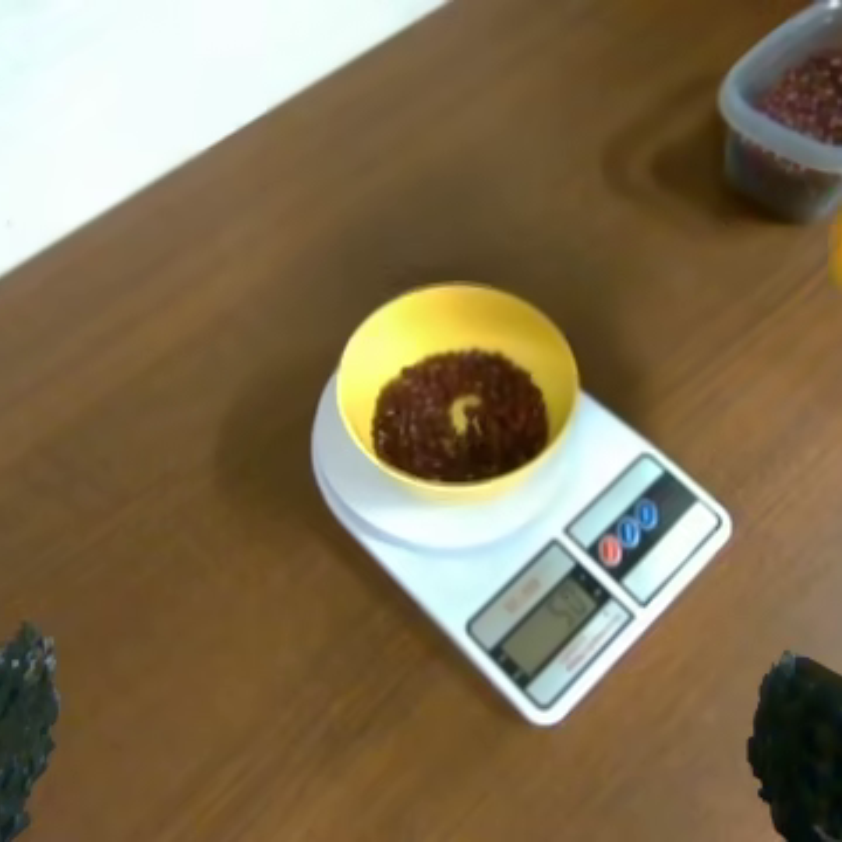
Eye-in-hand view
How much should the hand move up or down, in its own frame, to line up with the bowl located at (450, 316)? Down 6.0 cm
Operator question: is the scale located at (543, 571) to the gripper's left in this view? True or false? False
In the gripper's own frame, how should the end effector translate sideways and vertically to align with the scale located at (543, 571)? Right 6.4 cm; down 16.9 cm
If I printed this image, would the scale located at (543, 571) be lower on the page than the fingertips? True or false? False
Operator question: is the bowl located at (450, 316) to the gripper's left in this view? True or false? False
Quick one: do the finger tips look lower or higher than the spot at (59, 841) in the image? Higher
